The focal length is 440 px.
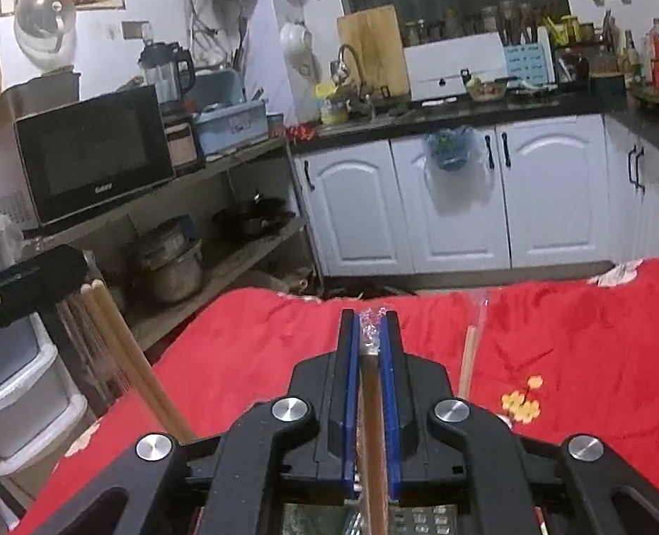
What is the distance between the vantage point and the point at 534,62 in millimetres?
1668

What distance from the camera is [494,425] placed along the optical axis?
2.99 inches

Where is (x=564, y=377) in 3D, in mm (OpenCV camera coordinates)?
(248, 126, 409)

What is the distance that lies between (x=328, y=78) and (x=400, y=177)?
32.24 inches

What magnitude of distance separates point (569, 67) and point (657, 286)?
1.553 m

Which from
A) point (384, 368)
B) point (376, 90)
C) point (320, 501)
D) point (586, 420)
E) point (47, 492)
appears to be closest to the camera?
point (320, 501)

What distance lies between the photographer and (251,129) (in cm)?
164.7

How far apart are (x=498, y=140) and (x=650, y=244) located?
71.3cm

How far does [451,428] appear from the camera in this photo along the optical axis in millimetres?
77

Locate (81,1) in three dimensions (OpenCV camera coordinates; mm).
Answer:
(-954, -935, 1186)

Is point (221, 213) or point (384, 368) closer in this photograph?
point (384, 368)

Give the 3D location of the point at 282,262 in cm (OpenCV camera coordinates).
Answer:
(-20.5, -1.9, 190.3)

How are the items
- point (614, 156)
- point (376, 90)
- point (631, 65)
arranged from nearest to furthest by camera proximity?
1. point (614, 156)
2. point (631, 65)
3. point (376, 90)

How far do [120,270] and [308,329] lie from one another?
0.913 metres

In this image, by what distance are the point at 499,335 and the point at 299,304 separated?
1.153 feet

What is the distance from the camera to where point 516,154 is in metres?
1.430

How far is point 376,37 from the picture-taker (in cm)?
192.5

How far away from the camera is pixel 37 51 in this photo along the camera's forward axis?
1054 millimetres

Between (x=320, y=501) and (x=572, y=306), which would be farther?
(x=572, y=306)

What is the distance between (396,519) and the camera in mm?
254

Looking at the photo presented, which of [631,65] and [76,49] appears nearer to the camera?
[76,49]

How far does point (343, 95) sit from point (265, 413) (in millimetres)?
2137

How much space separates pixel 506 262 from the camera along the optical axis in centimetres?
165.0
